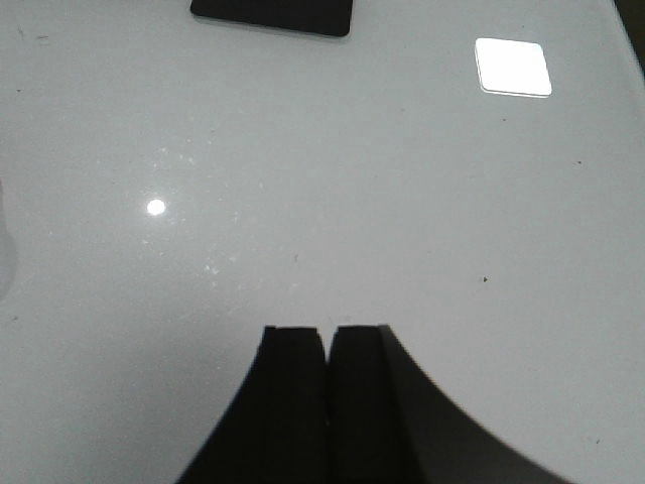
Of the point at (127, 21) and the point at (554, 246), which is a longer way from the camera?
the point at (127, 21)
Tell which is farther away: the point at (318, 400) or the point at (26, 372).
the point at (26, 372)
Tell me the distance between the point at (554, 246) and the point at (59, 390).
15.1 in
